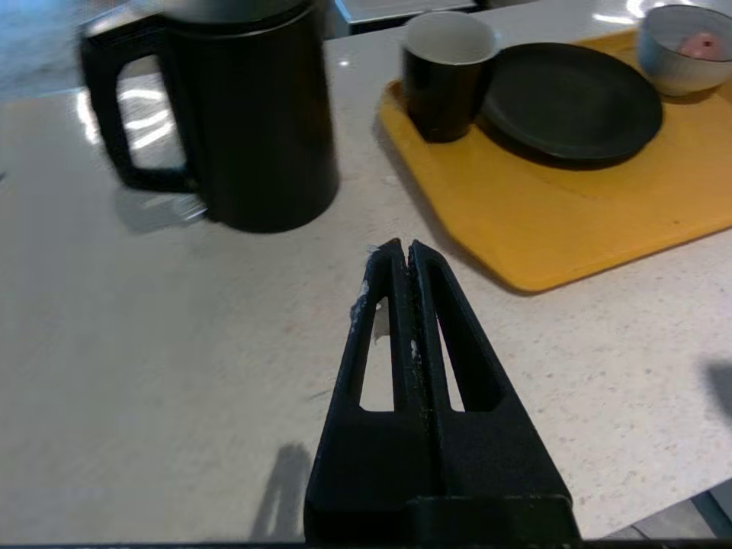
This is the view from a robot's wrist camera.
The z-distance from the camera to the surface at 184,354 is 15.0 in.
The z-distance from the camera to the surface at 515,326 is 15.8 in.
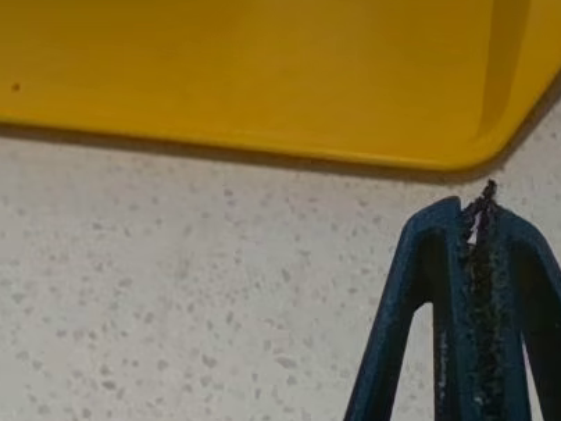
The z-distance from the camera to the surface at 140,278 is 12.4 in.
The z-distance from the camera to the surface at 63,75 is 14.8 in.
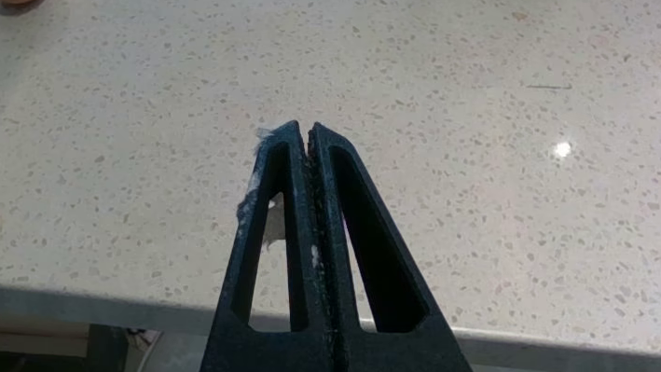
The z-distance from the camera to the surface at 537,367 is 11.6 in.
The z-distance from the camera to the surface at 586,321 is 11.5 in.
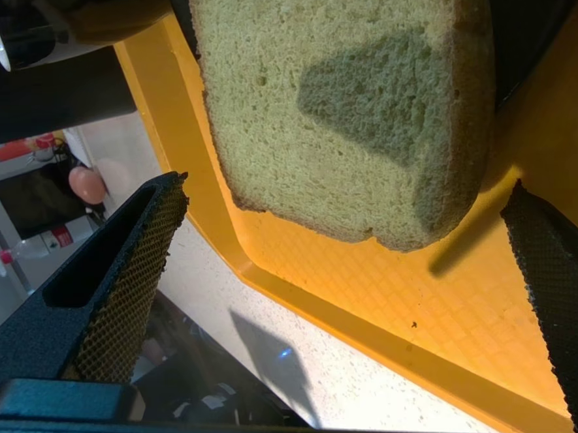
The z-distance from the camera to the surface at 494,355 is 6.5 in.
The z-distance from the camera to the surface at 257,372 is 17.9 in.
